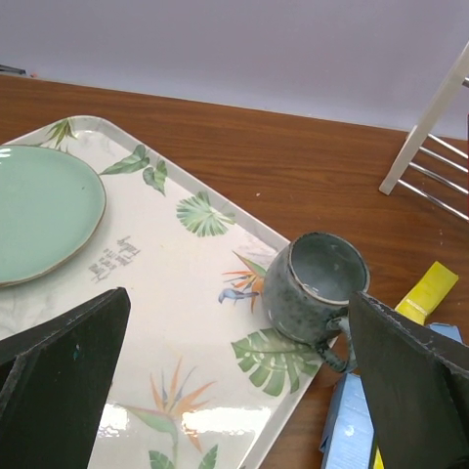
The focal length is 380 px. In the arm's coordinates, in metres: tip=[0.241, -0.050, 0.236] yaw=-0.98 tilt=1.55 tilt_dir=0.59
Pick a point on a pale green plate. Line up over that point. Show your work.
Pale green plate: at (21, 207)
Where the gripper would land: (197, 439)
Offset right in the picture ≈ -0.212 m
Offset up in the picture ≈ 0.215 m
Picture right, in the arm's axes = (cos(yaw), sin(yaw)) = (cos(-0.98), sin(-0.98)) = (0.557, -0.830)
Picture up, in the arm's axes = (-sin(yaw), cos(yaw)) = (0.830, 0.557)
Move = offset right × picture right + offset up × picture up = -0.212 × (0.557, -0.830) + 0.215 × (0.830, 0.557) = (0.060, 0.296) m
Goal = tip + move = (0.241, -0.050) + (0.060, 0.296) = (0.301, 0.246) m
Distance to move = √(0.060² + 0.296²) = 0.302 m
Lined up before the move (within 0.02 m)? 0.302 ≥ 0.02, so no
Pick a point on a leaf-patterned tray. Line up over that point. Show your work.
Leaf-patterned tray: at (209, 383)
Where the gripper would land: (197, 439)
Offset right in the picture ≈ 0.007 m
Offset up in the picture ≈ 0.046 m
Picture right, in the arm's axes = (cos(yaw), sin(yaw)) = (cos(-0.98), sin(-0.98)) = (0.557, -0.830)
Picture up, in the arm's axes = (-sin(yaw), cos(yaw)) = (0.830, 0.557)
Move = offset right × picture right + offset up × picture up = 0.007 × (0.557, -0.830) + 0.046 × (0.830, 0.557) = (0.042, 0.020) m
Goal = tip + move = (0.241, -0.050) + (0.042, 0.020) = (0.283, -0.030) m
Distance to move = √(0.042² + 0.020²) = 0.047 m
Lined up before the move (within 0.02 m)? 0.047 ≥ 0.02, so no
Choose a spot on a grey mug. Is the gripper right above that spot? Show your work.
Grey mug: at (314, 276)
Where the gripper would land: (197, 439)
Offset right in the picture ≈ 0.107 m
Offset up in the picture ≈ 0.157 m
Picture right, in the arm's axes = (cos(yaw), sin(yaw)) = (cos(-0.98), sin(-0.98)) = (0.557, -0.830)
Picture up, in the arm's axes = (-sin(yaw), cos(yaw)) = (0.830, 0.557)
Move = offset right × picture right + offset up × picture up = 0.107 × (0.557, -0.830) + 0.157 × (0.830, 0.557) = (0.190, -0.001) m
Goal = tip + move = (0.241, -0.050) + (0.190, -0.001) = (0.431, -0.051) m
Distance to move = √(0.190² + (-0.001)²) = 0.190 m
Lined up (within 0.02 m)? 0.190 ≥ 0.02, so no
